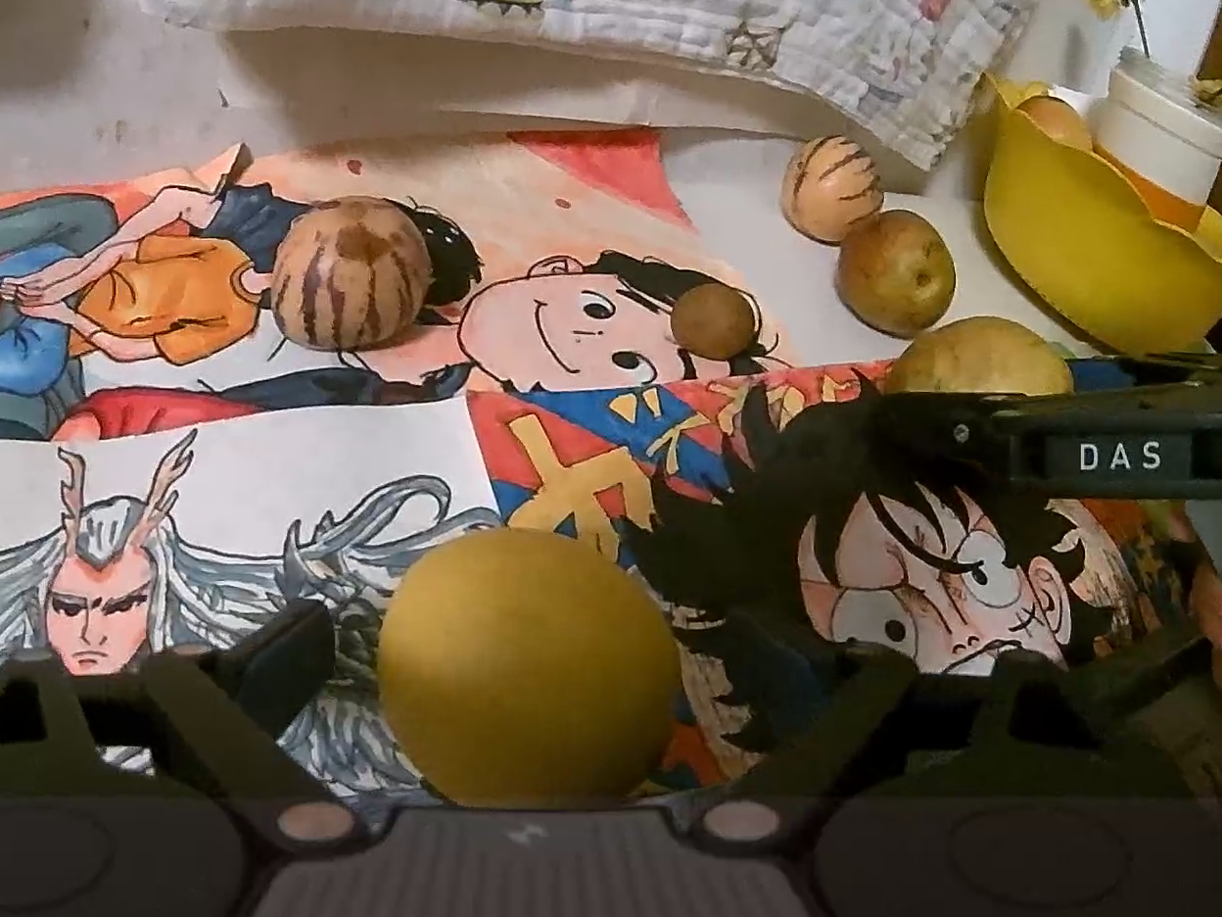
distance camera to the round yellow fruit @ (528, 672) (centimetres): 11.2
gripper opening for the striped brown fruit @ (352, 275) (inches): 2.0
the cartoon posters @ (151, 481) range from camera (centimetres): 18.4
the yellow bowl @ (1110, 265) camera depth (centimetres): 27.6
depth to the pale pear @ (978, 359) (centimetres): 21.5
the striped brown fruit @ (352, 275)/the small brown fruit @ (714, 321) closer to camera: striped brown fruit
